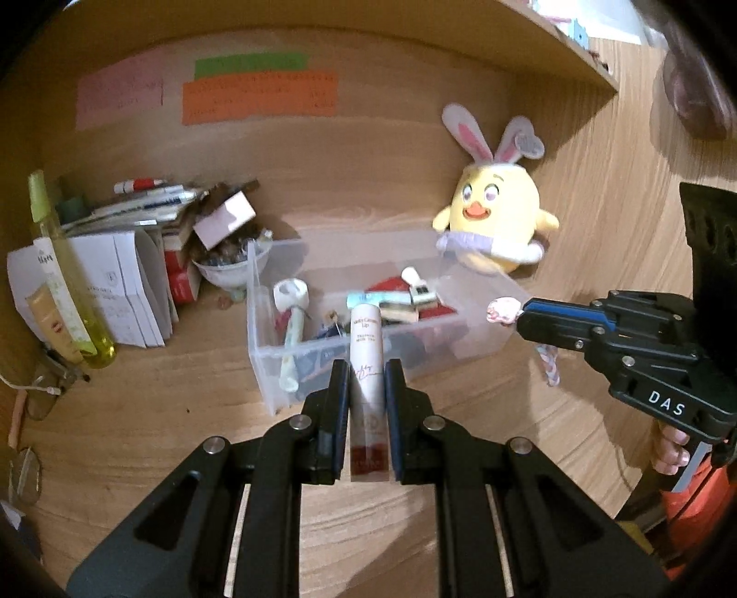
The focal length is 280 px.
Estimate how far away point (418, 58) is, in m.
0.30
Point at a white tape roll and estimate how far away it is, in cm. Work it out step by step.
Location: (290, 291)
Edges: (273, 297), (308, 292)
Size in pixels = sqrt((308 - 273)^2 + (297 - 292)^2) = 35 px
Physical size ≈ 3.8 cm
Depth = focal length * physical size / size in pixels = 280 * 3.8 / 35 = 30.4 cm
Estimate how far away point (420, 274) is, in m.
0.39
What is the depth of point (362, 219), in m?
0.44
